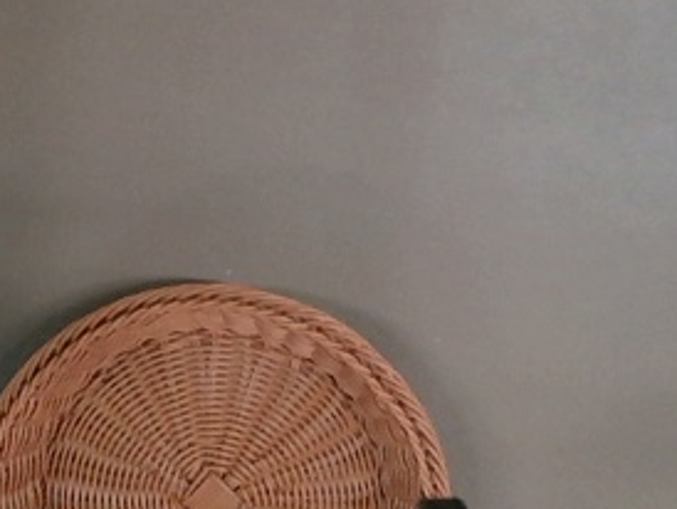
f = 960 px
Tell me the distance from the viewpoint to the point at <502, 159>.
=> 62.0 centimeters.
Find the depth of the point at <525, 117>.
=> 61.7 centimeters.
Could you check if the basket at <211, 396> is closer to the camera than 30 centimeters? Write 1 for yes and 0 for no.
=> 0
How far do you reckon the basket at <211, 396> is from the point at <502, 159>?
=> 24.0 centimeters.
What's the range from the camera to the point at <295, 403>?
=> 61.9 centimeters.
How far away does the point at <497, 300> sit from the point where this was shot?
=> 63.3 centimeters.
